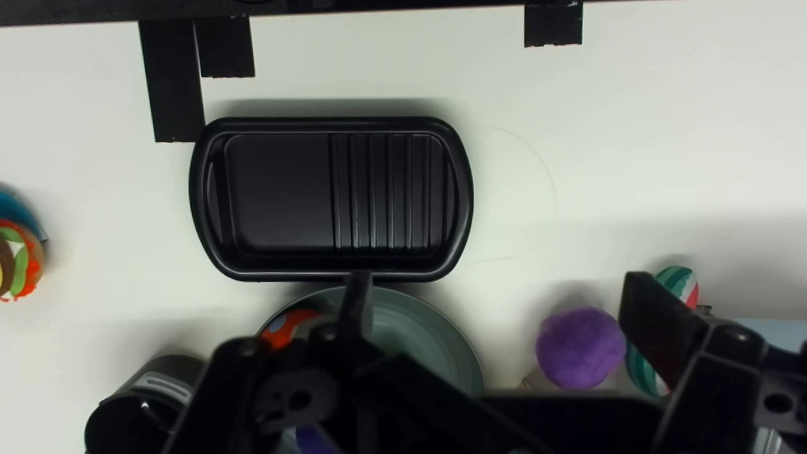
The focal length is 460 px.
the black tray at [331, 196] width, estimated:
5.9 in
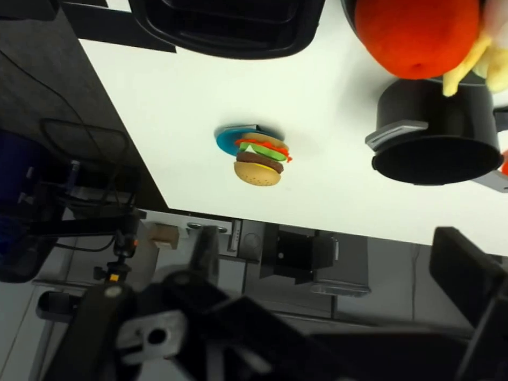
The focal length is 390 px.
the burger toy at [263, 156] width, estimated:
2.7 in
